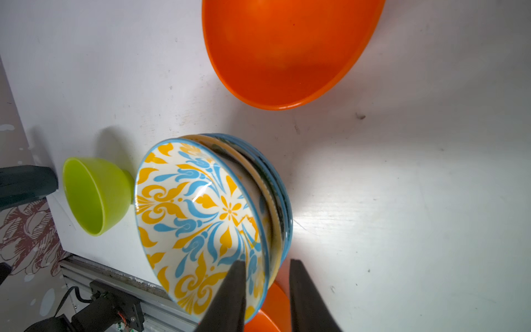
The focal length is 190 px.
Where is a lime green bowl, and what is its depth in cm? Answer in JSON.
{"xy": [98, 184], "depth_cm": 24.2}
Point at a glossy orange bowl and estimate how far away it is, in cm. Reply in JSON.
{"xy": [284, 47], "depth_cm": 15.2}
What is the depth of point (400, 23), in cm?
12.8
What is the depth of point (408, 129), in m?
0.137
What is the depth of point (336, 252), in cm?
17.9
